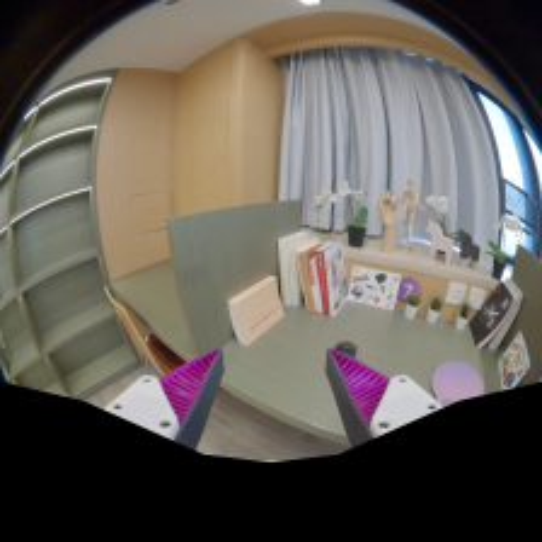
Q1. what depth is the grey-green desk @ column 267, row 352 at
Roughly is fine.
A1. 60 cm

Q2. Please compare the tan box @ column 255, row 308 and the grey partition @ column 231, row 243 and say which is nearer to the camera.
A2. the grey partition

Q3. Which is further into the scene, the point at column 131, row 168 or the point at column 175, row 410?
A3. the point at column 131, row 168

